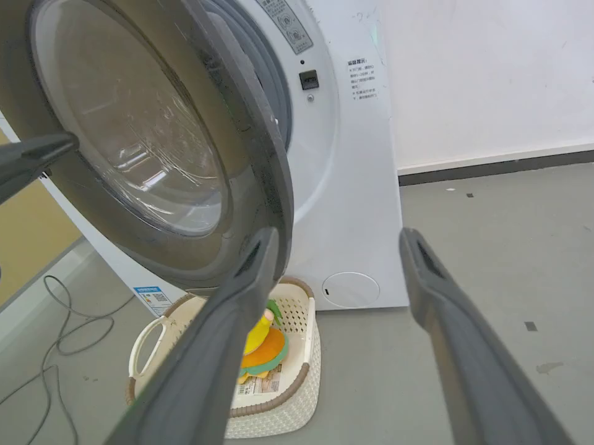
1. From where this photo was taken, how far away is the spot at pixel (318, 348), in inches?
around 20.2 inches
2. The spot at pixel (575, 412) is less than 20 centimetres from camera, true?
no
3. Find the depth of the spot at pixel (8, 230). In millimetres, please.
around 996 millimetres
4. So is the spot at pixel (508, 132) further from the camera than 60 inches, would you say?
no
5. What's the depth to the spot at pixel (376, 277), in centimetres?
around 55.9 centimetres
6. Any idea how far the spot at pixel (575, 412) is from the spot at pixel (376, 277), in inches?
around 14.4 inches
